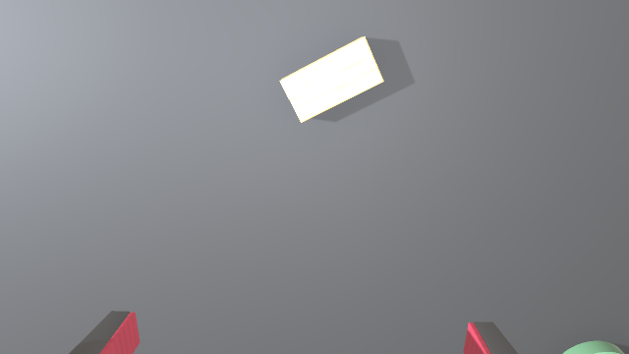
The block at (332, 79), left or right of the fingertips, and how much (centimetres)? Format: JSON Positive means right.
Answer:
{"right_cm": 1.5}
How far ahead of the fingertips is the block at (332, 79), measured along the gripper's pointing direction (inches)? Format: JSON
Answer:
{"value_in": 9.2}
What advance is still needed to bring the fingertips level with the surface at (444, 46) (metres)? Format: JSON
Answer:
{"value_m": 0.262}
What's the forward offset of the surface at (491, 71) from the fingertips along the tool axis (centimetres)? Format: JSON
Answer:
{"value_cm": 26.3}
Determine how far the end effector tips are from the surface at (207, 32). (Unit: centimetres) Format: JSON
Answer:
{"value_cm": 29.1}
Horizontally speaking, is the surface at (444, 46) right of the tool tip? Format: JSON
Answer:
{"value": true}
